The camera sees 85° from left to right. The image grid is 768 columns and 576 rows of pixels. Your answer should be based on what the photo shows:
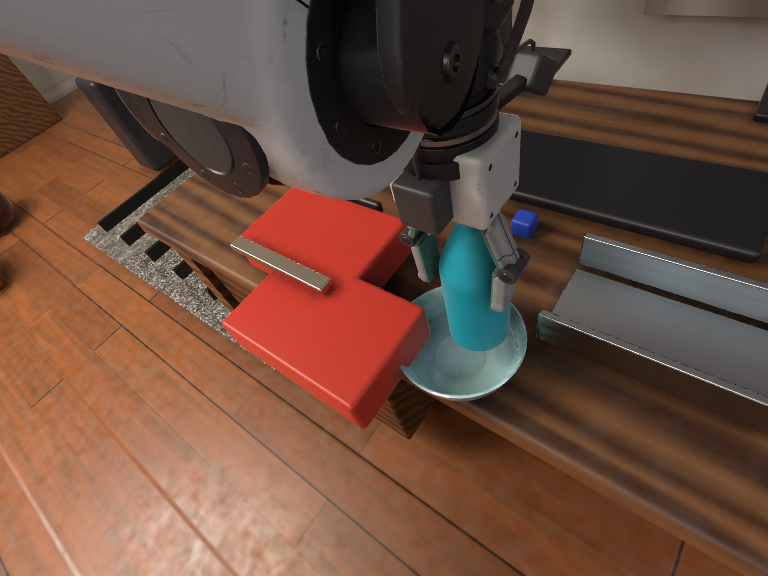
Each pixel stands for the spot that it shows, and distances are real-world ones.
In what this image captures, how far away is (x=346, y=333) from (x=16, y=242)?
9.161 feet

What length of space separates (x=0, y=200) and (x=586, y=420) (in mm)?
3141

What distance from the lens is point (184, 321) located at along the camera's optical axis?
1704mm

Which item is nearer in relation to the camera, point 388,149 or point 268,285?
point 388,149

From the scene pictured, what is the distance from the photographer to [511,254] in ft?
1.029

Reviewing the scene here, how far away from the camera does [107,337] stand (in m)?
1.744

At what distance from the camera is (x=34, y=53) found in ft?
0.230

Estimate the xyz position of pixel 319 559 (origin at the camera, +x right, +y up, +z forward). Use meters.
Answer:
(-0.165, -0.697, 1.080)

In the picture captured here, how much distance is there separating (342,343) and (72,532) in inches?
54.18

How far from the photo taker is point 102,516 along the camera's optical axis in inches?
50.27

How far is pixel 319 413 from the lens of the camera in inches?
52.27

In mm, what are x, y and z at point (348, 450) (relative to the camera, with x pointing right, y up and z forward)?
(-104, -477, 1236)

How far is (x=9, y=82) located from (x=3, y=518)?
10.428 feet

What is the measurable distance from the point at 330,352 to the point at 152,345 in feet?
4.865

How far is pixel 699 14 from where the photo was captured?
0.950 meters

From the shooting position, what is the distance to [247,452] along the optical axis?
4.267ft

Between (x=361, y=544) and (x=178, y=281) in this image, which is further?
(x=178, y=281)

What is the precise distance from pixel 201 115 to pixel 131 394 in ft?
5.637

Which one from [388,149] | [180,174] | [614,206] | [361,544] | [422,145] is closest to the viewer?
[388,149]

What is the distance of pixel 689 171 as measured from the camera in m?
0.596

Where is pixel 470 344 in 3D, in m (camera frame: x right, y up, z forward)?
(0.091, -0.060, 0.444)

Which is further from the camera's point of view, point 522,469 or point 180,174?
point 180,174

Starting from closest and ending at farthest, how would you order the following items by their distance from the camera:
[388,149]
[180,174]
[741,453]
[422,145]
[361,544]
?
[388,149], [422,145], [741,453], [361,544], [180,174]
